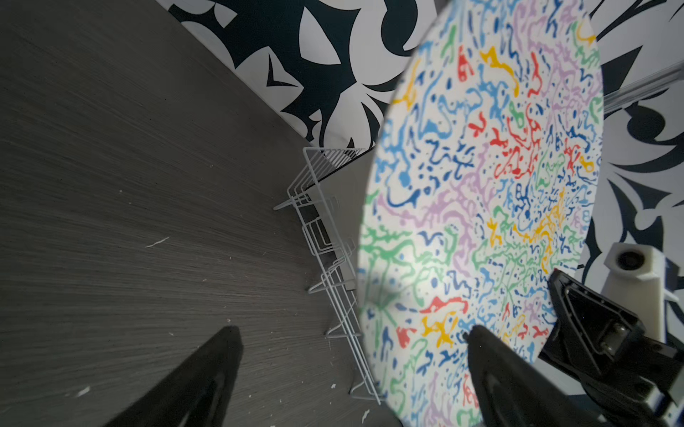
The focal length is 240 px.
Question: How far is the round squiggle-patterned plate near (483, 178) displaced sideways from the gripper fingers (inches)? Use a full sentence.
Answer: The lateral shift required before the jaws line up with the round squiggle-patterned plate near (483, 178) is 2.9 inches to the right.

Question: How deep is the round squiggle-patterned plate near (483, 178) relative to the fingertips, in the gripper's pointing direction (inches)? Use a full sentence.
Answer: Measured along the approach axis, the fingertips are short of the round squiggle-patterned plate near (483, 178) by 2.3 inches.

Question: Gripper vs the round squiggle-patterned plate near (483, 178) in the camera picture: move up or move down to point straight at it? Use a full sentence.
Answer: To aim directly at the round squiggle-patterned plate near (483, 178), the end effector must shift, in its own camera frame, up.

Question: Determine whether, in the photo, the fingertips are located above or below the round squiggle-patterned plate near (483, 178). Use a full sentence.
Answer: The fingertips appear below the round squiggle-patterned plate near (483, 178) in the photo.

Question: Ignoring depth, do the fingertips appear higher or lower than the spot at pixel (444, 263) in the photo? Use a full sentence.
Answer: In the photo, the fingertips appear lower than the spot at pixel (444, 263).

